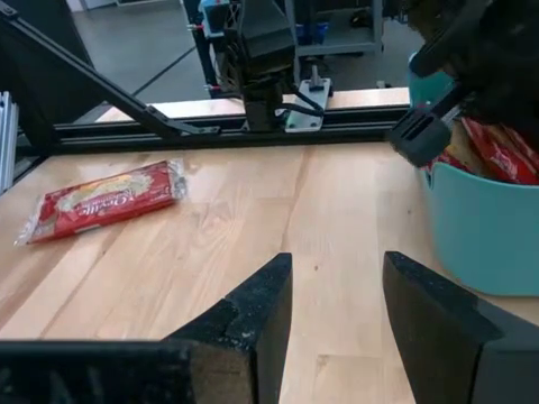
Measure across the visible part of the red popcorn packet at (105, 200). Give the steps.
Physical size ≈ 18.9 cm
Edges: (27, 222), (184, 179)
Size in the image = √((184 - 27)² + (222 - 179)²) = 163 px
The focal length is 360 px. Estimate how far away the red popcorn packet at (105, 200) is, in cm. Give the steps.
Depth = focal length × physical size / size in the image = 360 × 18.9 / 163 = 41.7 cm
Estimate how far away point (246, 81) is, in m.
0.459
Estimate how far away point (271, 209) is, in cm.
40.0
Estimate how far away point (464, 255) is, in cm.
26.1
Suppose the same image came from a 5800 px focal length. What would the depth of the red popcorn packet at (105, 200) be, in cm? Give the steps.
Depth = focal length × physical size / size in the image = 5800 × 18.9 / 163 = 672.5 cm
